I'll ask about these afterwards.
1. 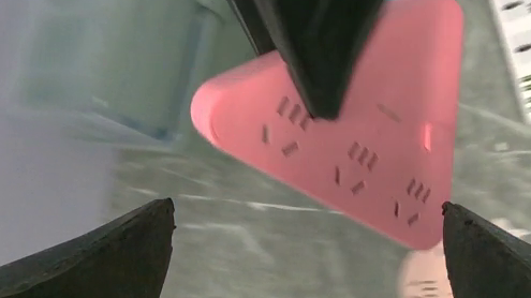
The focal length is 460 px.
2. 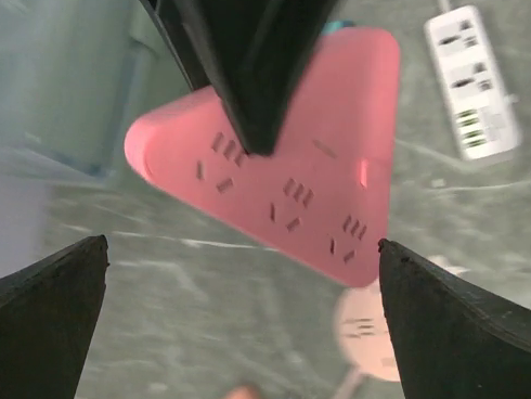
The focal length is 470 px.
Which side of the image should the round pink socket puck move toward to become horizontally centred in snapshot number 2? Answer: left
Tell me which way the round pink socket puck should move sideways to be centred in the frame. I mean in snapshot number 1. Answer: left
